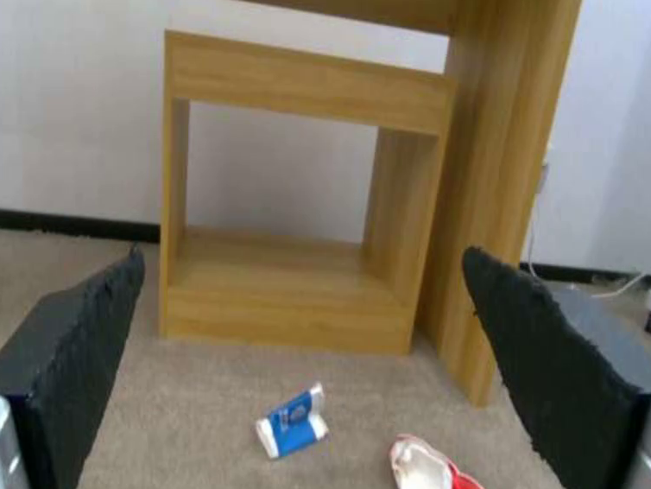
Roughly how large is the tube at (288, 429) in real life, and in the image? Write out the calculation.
Real size: about 11.3 cm
Edges: (262, 445), (321, 410)
Apparent size = sqrt((321 - 262)^2 + (445 - 410)^2) = 69 px
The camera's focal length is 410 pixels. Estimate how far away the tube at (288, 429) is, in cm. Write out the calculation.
Depth = focal length * real size / apparent size = 410 * 11.3 / 69 = 67.1 cm
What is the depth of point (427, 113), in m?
0.85
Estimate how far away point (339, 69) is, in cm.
82.6
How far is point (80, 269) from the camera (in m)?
1.13
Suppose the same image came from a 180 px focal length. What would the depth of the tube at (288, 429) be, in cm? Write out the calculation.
Depth = focal length * real size / apparent size = 180 * 11.3 / 69 = 29.5 cm
